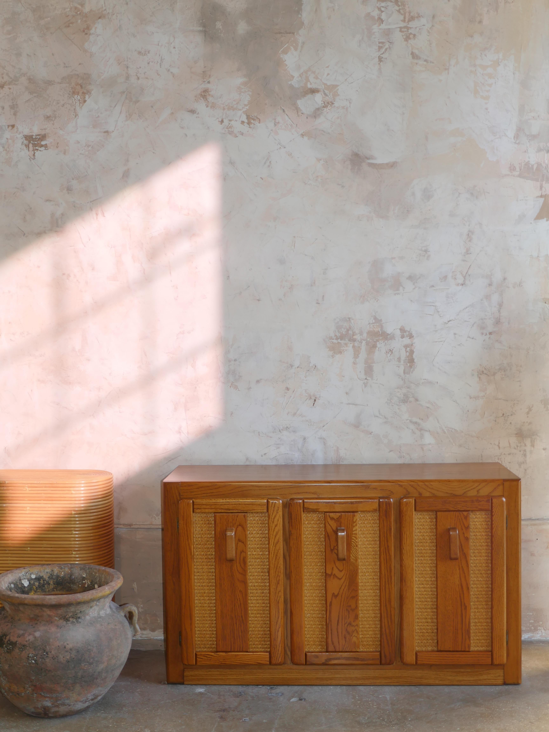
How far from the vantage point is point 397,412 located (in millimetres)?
3123

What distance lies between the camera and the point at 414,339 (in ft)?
10.2

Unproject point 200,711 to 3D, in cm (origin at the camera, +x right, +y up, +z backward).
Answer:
(-28, -132, -246)

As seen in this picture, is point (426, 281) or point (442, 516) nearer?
point (442, 516)

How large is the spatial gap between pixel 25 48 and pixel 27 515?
88.8 inches

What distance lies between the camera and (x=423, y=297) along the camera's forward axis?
3111 mm

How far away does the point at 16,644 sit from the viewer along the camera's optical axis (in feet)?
7.65

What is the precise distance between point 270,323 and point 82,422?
1.06 metres

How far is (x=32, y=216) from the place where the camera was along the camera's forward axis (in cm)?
319

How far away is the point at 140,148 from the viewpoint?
3143 millimetres

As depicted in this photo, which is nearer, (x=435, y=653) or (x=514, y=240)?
(x=435, y=653)

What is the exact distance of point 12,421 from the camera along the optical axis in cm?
322

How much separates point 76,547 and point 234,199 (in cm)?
179

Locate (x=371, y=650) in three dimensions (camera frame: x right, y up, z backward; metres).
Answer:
(0.40, -1.16, -2.63)

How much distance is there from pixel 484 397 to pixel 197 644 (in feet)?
5.67

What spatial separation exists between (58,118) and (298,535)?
2302 mm

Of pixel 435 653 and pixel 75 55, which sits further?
pixel 75 55

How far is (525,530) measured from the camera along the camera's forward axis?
309cm

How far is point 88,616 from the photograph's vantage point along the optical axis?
7.97 ft

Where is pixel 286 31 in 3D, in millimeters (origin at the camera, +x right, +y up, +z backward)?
(58, 1600, -3078)

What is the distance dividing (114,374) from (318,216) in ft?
4.15
